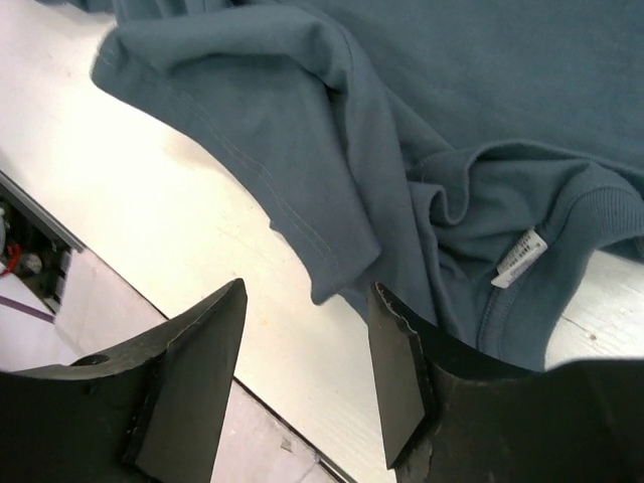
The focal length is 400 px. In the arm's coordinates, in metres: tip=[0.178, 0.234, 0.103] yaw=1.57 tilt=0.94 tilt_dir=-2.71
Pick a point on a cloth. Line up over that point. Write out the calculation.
Cloth: pixel (497, 130)
Where the gripper would land: (348, 279)
Error right in the image ≈ 0.057 m
Error up in the image ≈ 0.071 m
Image right, in the arm's axes = (cos(yaw), sin(yaw)) = (cos(1.57), sin(1.57)) = (0.001, 1.000)
Image up, in the arm's axes = (-sin(yaw), cos(yaw)) = (-1.000, 0.001)
Move = error right * image right + error up * image up = 0.057 * (0.001, 1.000) + 0.071 * (-1.000, 0.001) = (-0.071, 0.057) m
Target = tip + move = (0.178, 0.234) + (-0.071, 0.057) = (0.107, 0.291) m
Distance to move = sqrt((-0.071)^2 + 0.057^2) = 0.091 m
Lined up before the move (within 0.02 m)? 0.091 >= 0.02, so no
